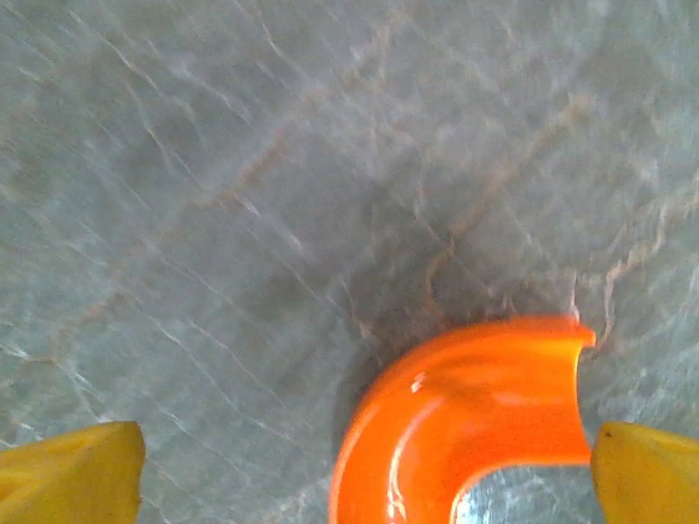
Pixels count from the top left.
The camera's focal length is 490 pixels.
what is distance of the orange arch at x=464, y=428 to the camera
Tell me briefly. The camera is 0.121 meters from the orange arch at x=464, y=428.
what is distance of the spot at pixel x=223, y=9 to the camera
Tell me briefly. The camera is 0.128 meters from the spot at pixel x=223, y=9.
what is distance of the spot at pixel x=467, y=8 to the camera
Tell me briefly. The camera is 0.120 meters from the spot at pixel x=467, y=8.
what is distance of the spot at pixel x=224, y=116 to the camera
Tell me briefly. The camera is 0.131 meters from the spot at pixel x=224, y=116.
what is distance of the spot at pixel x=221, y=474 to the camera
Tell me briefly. The camera is 0.142 meters from the spot at pixel x=221, y=474.
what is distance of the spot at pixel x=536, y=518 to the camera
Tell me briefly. The camera is 0.132 meters from the spot at pixel x=536, y=518.
